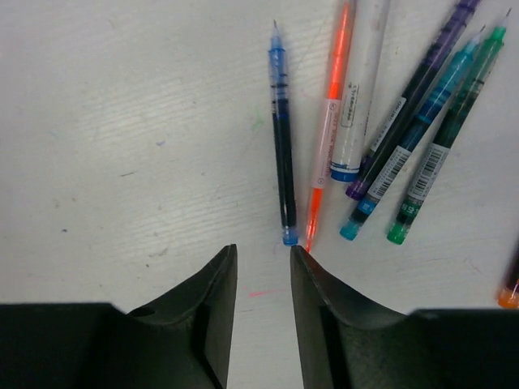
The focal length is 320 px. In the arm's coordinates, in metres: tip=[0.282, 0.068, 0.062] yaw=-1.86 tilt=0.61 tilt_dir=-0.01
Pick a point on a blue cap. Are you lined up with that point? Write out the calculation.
Blue cap: pixel (293, 232)
Where the gripper would land if it went straight down: (277, 209)
Gap right in the picture ≈ 0.010 m
Gap up in the picture ≈ -0.015 m
Picture right, in the arm's axes = (cos(yaw), sin(yaw)) = (cos(-1.86), sin(-1.86)) = (-0.285, -0.958)
Picture up, in the arm's axes = (-sin(yaw), cos(yaw)) = (0.958, -0.285)
Move = gap right * picture right + gap up * picture up = 0.010 * (-0.285, -0.958) + (-0.015) * (0.958, -0.285) = (-0.017, -0.005) m
New position = tip + move = (0.282, 0.068) + (-0.017, -0.005) = (0.265, 0.063) m
Length of the move = sqrt((-0.017)^2 + (-0.005)^2) = 0.018 m
Lined up (within 0.02 m)? 0.018 < 0.02, so yes
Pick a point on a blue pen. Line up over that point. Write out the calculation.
Blue pen: pixel (462, 61)
Where the gripper would land if it went straight down: (277, 209)
Gap right in the picture ≈ 0.088 m
Gap up in the picture ≈ 0.079 m
Picture right, in the arm's axes = (cos(yaw), sin(yaw)) = (cos(-1.86), sin(-1.86)) = (-0.285, -0.958)
Picture up, in the arm's axes = (-sin(yaw), cos(yaw)) = (0.958, -0.285)
Move = gap right * picture right + gap up * picture up = 0.088 * (-0.285, -0.958) + 0.079 * (0.958, -0.285) = (0.051, -0.107) m
New position = tip + move = (0.282, 0.068) + (0.051, -0.107) = (0.333, -0.039) m
Length of the move = sqrt(0.051^2 + (-0.107)^2) = 0.119 m
Lined up to begin with (within 0.02 m)? 0.119 >= 0.02, so no
